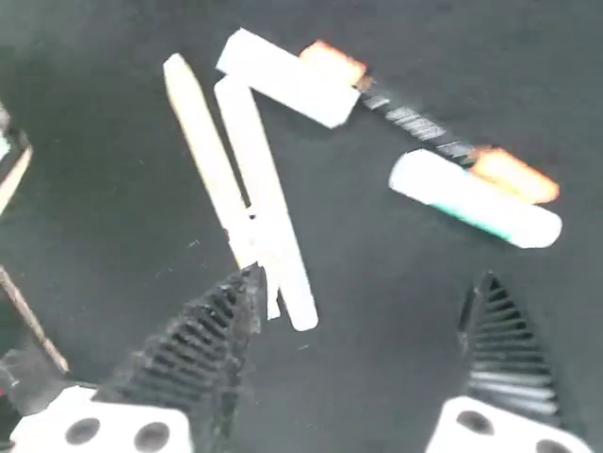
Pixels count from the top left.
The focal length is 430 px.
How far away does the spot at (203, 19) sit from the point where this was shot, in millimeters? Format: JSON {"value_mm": 199}
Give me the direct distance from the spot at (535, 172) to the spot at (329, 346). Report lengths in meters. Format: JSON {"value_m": 0.152}
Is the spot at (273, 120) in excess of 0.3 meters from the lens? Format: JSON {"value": false}
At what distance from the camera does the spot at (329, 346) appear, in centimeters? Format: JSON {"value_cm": 26.1}
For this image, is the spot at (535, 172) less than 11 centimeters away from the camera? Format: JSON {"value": false}
